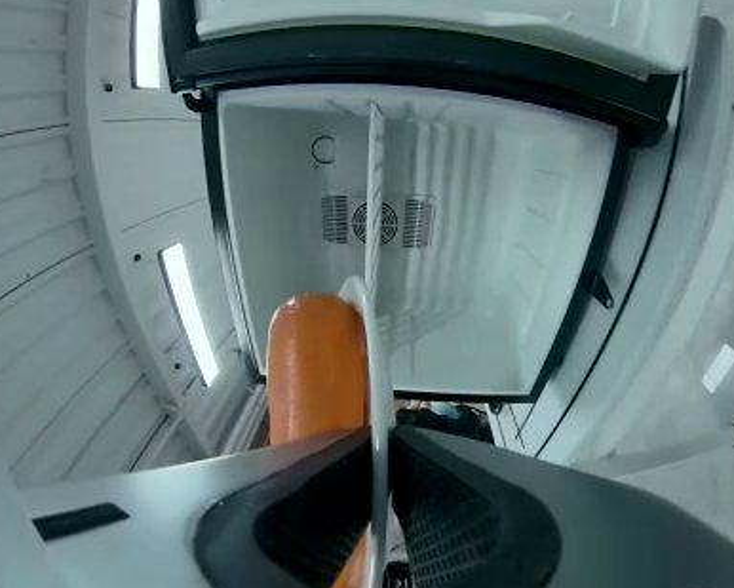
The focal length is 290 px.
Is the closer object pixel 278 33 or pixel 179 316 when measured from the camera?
pixel 278 33

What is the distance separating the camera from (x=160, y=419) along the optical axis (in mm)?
2054

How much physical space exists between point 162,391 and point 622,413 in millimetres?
2662

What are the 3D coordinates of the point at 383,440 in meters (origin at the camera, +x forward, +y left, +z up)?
(0.099, -0.006, -0.054)

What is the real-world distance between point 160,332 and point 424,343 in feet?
7.920

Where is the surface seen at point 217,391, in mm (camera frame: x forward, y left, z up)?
(2908, 1649, -1066)

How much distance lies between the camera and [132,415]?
68.97 inches

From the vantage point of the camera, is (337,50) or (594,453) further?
(594,453)

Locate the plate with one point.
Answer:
(375, 356)

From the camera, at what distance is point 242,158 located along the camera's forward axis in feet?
0.990

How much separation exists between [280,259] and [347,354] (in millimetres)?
348

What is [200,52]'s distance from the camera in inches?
6.89

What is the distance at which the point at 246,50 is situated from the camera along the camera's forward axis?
6.93 inches

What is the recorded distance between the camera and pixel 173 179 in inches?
81.79

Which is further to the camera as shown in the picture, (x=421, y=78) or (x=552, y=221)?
(x=552, y=221)

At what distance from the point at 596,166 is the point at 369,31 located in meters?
0.262

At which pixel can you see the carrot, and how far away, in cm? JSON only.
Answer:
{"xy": [312, 364], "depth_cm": 12.4}

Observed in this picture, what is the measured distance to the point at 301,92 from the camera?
0.235m

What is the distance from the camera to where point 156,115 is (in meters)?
1.725
